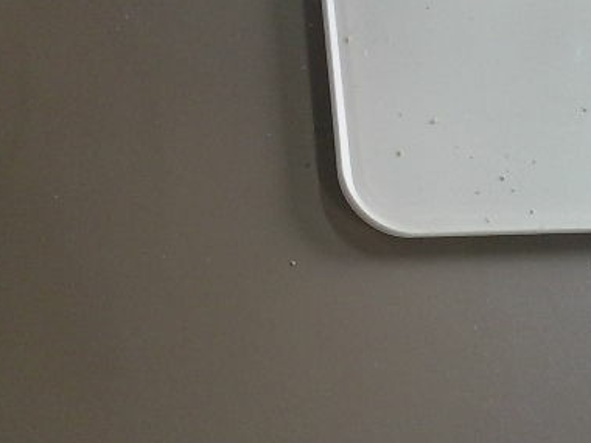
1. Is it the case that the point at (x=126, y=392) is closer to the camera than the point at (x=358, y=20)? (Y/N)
Y
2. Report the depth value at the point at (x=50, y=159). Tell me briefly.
The point at (x=50, y=159) appears at a camera distance of 32.6 centimetres.
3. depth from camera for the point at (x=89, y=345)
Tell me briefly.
The range from the camera to the point at (x=89, y=345) is 30.7 centimetres.
